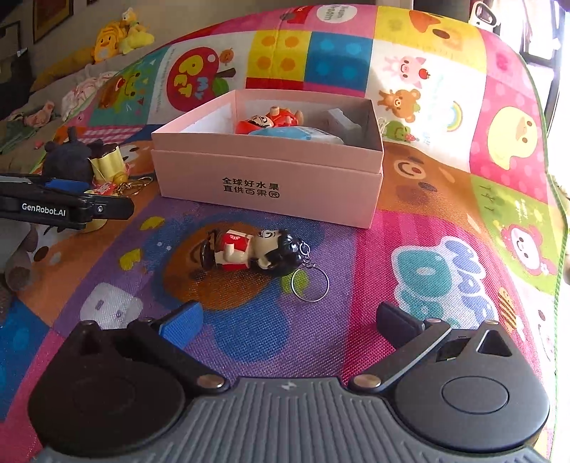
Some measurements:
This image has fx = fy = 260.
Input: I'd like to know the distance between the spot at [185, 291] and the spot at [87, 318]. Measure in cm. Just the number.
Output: 7.8
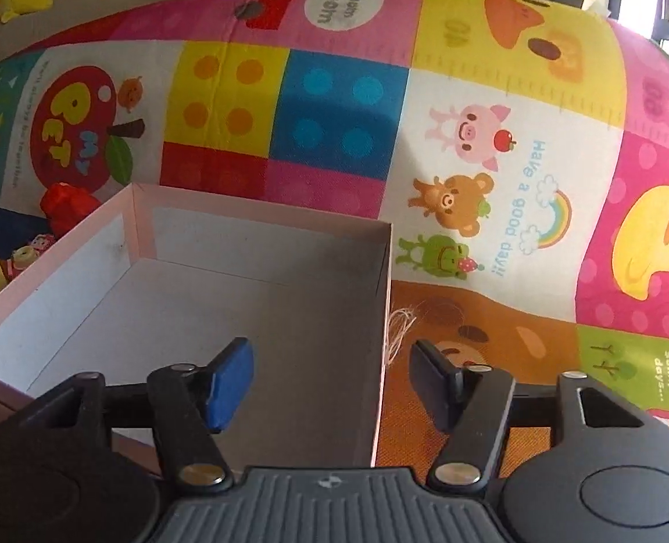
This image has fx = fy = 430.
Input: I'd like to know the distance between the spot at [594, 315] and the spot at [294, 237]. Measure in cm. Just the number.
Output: 28.5
